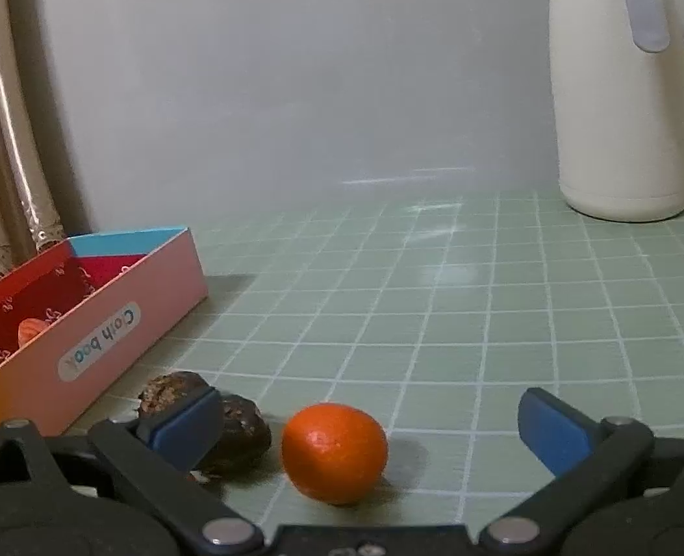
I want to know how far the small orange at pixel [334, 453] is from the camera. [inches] 6.1in
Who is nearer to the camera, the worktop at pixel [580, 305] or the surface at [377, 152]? The worktop at pixel [580, 305]
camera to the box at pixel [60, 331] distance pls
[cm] 23.7cm
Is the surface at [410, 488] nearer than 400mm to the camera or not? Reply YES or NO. YES
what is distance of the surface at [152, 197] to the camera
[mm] 670mm
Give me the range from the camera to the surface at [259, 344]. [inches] 11.5in
